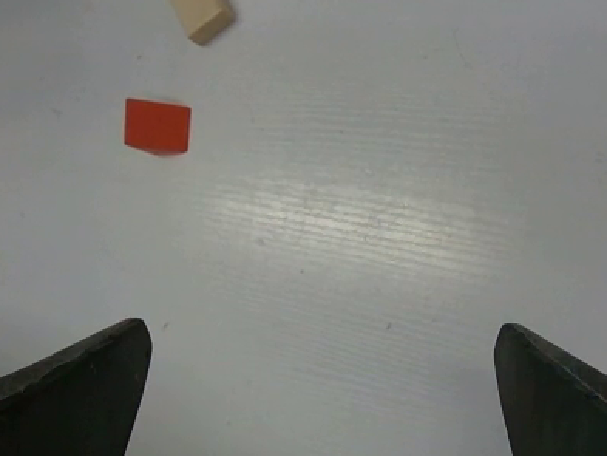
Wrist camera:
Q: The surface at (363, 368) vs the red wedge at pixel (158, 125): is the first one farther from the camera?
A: No.
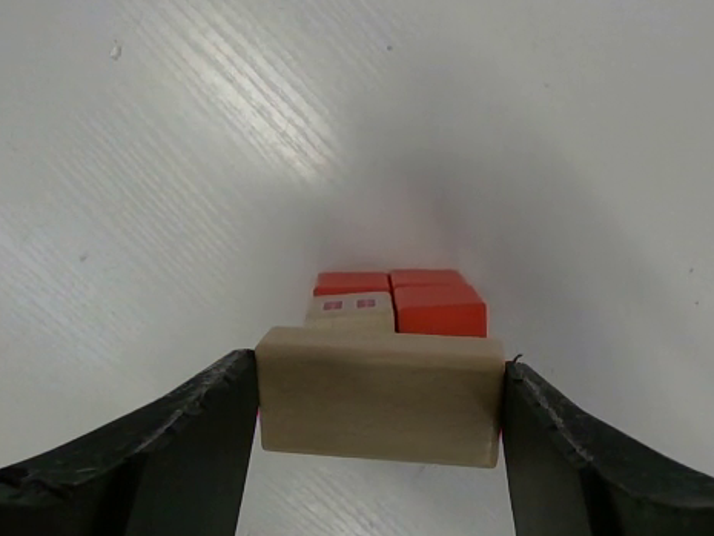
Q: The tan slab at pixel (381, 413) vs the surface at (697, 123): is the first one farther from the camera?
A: No.
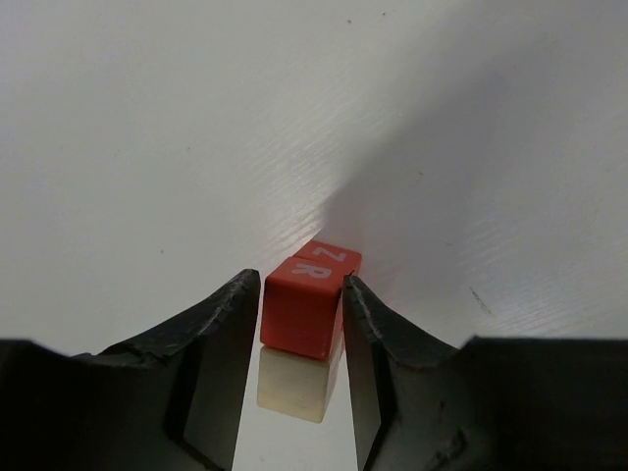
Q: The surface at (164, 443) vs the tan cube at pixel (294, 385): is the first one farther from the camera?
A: No.
